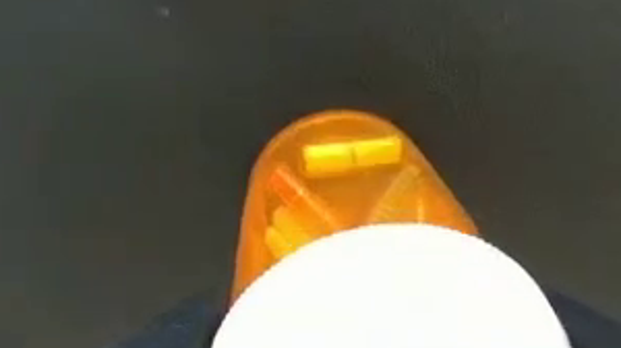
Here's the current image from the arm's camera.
- Tell me the distance from the camera to the point at (557, 56).
A: 128.5 cm B: 13.6 cm C: 28.8 cm D: 60.8 cm
- B
- Find the depth of the orange medicine bottle located at (330, 172).
A: 26.7 cm B: 12.7 cm
- B
- Give me the depth of the point at (340, 9).
A: 6.8 cm B: 28.4 cm C: 57.8 cm D: 13.9 cm
- D
- What's the camera's distance to the point at (352, 239)?
A: 7.9 cm B: 14.4 cm
- A
- Find out if the point at (193, 17) is farther than 7.9 cm from the camera
A: Yes B: No
- A
- Find the real distance, not the image one, between the point at (253, 204) and the orange medicine bottle located at (330, 172).
A: 2.0 cm B: 3.1 cm
- A
